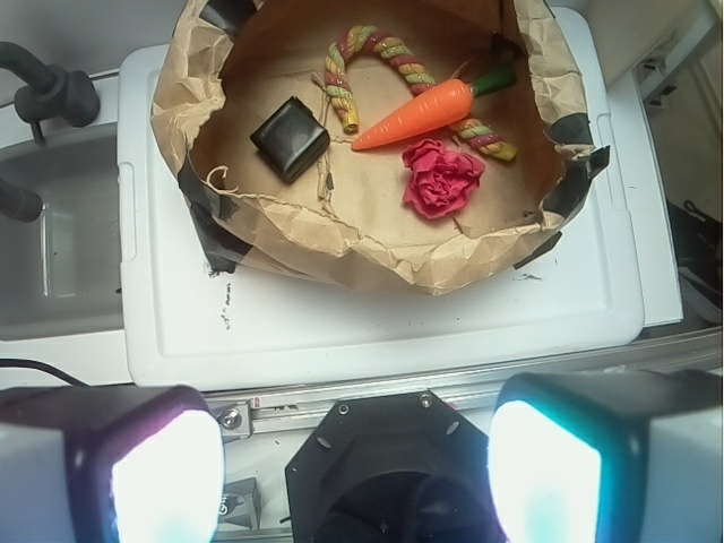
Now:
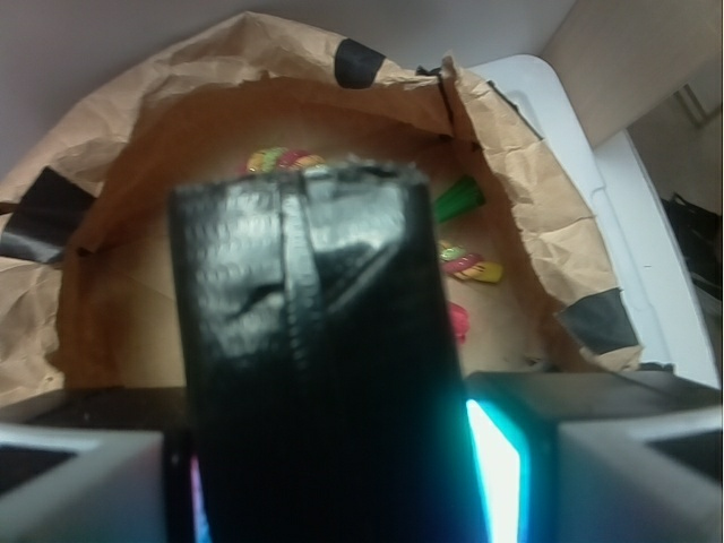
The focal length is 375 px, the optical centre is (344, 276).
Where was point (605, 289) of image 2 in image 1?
[578, 112]
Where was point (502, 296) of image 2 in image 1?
[513, 175]
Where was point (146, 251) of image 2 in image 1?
[256, 86]
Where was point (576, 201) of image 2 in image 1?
[569, 59]
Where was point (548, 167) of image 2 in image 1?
[555, 34]
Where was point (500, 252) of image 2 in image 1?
[519, 142]
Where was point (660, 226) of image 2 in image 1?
[648, 156]
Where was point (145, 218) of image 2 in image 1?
[261, 62]
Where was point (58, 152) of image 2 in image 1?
out of view
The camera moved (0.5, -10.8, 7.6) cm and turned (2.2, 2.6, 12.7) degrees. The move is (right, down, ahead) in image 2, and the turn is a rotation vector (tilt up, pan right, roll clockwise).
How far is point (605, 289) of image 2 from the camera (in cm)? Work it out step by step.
In image 1: (578, 112)
Lens distortion: too large to triangulate
Estimated depth ≈ 12.3 cm
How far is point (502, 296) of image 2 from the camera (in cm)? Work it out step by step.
In image 1: (513, 175)
Lens distortion: small
With the camera's turn undone = (513, 175) rotated by (-2.2, -2.6, -12.7) degrees = (468, 160)
Parallax in y = 160 - 296 = -136 px
Pixels from centre = 160 - 276 = -116 px
Depth = (focal length * move down - pixels from centre * move ahead) / parallax = (375 * (-10.8) - (-116) * 7.6) / (-136) = (-4050 - (-881.6)) / (-136) = -3168.4 / (-136) = 23.3 cm
